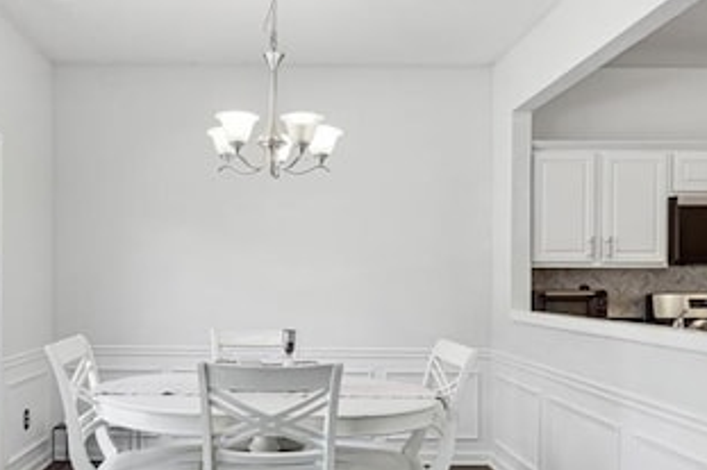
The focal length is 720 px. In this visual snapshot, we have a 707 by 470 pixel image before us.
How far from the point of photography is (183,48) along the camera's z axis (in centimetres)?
448

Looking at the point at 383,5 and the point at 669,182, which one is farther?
the point at 669,182

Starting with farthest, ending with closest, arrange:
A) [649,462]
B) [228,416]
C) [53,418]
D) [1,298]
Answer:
[53,418], [1,298], [649,462], [228,416]

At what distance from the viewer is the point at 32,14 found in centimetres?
388

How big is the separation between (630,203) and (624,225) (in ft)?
0.49

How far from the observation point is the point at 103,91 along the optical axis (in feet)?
15.6

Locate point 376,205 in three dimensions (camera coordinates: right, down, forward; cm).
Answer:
(13, -19, 490)

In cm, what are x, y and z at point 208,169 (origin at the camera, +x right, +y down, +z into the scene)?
(-99, -44, 480)

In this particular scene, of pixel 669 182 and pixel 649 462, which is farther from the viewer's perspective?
pixel 669 182

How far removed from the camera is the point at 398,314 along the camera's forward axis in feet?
16.0

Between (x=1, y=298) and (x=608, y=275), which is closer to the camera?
(x=1, y=298)

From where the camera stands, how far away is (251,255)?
4792mm

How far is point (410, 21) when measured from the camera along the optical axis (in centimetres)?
414

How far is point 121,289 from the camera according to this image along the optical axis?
15.4ft

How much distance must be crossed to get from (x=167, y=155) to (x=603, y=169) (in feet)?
9.19

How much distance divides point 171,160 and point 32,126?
89 centimetres

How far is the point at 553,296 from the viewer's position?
4761mm

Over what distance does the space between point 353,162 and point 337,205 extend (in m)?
0.31

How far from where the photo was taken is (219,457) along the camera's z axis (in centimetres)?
241

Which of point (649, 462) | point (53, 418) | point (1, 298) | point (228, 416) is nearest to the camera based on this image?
point (228, 416)

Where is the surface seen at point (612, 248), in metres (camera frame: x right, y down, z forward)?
(1.60, 0.10, 4.71)

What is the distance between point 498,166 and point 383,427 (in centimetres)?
269

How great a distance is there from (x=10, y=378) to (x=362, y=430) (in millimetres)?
2345
